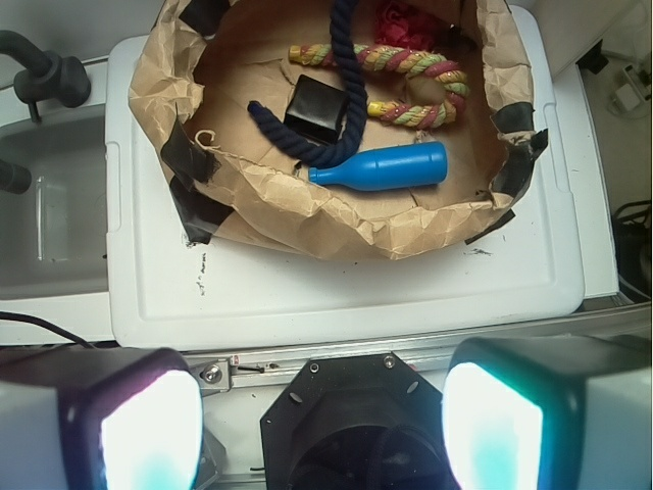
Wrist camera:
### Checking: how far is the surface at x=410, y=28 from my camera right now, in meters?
0.258 m

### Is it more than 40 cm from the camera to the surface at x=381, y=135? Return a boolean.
False

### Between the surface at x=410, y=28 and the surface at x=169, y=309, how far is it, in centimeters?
30.8 cm

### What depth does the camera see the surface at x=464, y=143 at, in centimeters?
27.6 cm

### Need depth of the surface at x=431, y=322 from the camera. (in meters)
0.284 m

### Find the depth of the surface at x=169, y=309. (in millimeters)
291 mm

